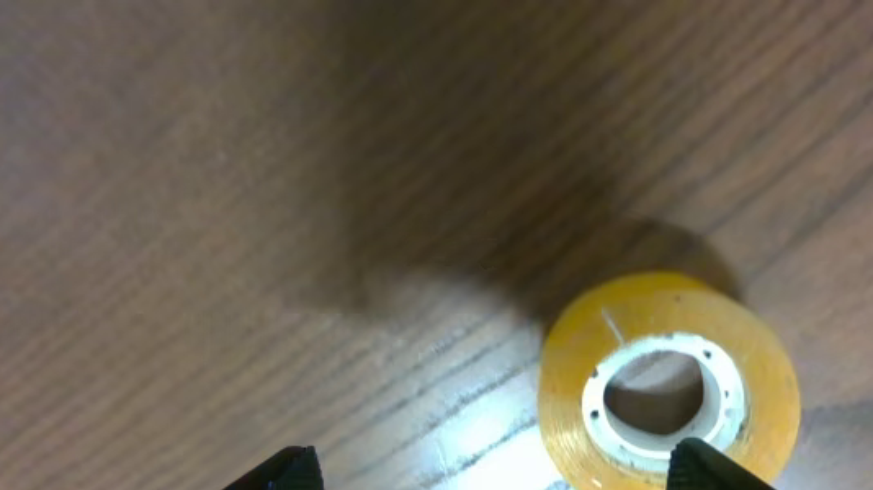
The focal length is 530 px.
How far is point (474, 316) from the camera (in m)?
0.133
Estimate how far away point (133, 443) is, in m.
0.149
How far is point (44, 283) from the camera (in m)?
0.141
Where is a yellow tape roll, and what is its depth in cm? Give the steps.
Position in the image: (644, 311)
Edges: (543, 436), (780, 346)
Apparent size = √((780 − 543)² + (436 − 346)²) = 254 px
True size ≈ 5.5 cm
Depth = focal length × true size / apparent size = 530 × 5.5 / 254 = 11.5 cm
